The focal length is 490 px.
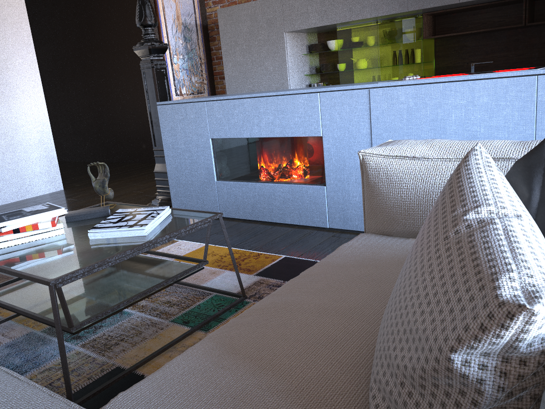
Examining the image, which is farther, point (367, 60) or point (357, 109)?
point (367, 60)

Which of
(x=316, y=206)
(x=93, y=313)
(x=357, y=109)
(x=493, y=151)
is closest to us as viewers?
(x=493, y=151)

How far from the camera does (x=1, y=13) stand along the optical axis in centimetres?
471

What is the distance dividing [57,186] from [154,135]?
1.92m

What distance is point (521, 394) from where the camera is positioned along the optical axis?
20.6 inches

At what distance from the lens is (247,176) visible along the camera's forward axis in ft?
10.8

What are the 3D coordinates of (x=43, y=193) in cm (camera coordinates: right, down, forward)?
(-239, -12, 516)

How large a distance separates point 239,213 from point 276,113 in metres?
0.76

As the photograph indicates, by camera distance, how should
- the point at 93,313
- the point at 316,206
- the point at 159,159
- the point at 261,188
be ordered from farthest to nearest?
the point at 159,159
the point at 261,188
the point at 316,206
the point at 93,313

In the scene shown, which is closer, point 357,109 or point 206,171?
point 357,109

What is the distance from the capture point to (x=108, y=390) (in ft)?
5.10

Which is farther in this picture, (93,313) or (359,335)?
(93,313)

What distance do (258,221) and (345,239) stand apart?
74 cm

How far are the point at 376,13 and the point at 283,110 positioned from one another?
2.44 metres

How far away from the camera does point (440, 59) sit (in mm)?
5249

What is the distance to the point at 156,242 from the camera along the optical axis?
68.0 inches

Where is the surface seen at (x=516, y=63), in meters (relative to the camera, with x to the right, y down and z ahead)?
(2.40, -1.38, 4.85)

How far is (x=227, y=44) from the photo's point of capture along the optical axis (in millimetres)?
5950

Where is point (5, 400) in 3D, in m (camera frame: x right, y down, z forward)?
(-0.49, 0.36, 0.91)

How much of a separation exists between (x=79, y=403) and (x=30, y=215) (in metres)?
0.76

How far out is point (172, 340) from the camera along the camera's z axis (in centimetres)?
178

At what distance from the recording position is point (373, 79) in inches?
211

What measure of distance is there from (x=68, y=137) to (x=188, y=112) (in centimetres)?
499
